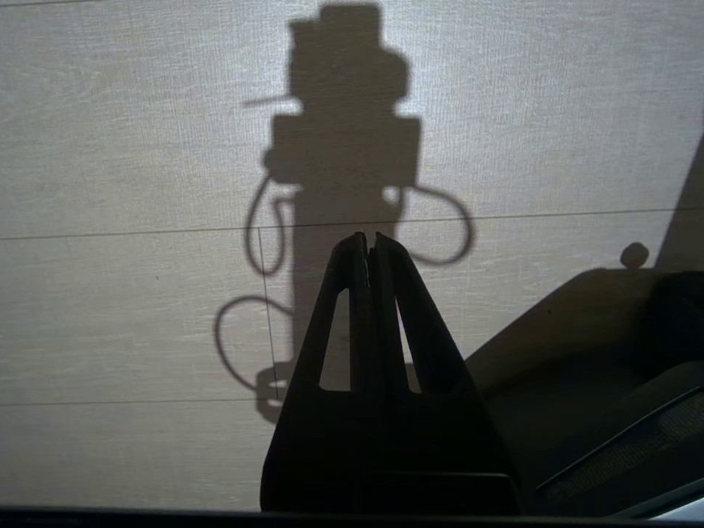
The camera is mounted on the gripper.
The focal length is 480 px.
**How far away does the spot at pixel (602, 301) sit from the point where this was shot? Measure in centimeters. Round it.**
49 cm

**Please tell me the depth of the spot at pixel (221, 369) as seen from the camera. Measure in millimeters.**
504 mm

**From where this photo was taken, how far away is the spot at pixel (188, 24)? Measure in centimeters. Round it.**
38 cm

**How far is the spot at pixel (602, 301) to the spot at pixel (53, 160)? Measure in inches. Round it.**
21 in

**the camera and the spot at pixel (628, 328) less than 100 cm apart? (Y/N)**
Y

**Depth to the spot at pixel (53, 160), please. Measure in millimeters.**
418 mm

